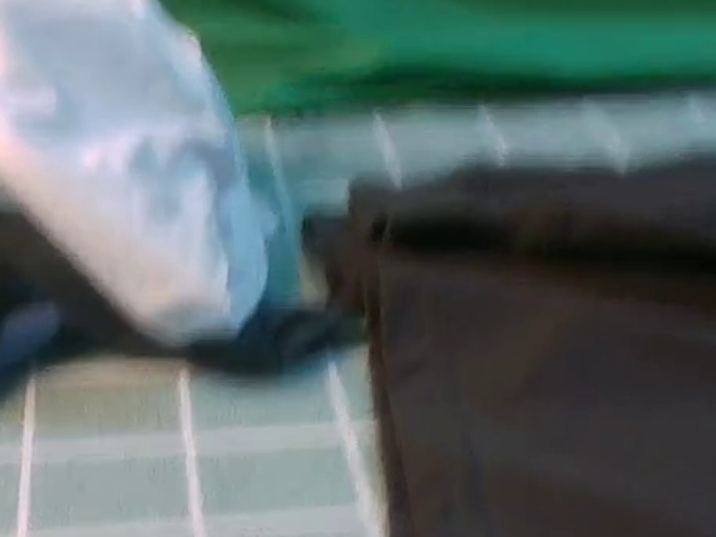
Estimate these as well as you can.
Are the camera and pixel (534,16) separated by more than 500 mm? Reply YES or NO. YES
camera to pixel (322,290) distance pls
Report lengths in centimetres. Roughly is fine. about 49 cm
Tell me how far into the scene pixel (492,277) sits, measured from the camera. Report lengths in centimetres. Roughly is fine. about 48 cm
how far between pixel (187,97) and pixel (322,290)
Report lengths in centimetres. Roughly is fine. about 8 cm
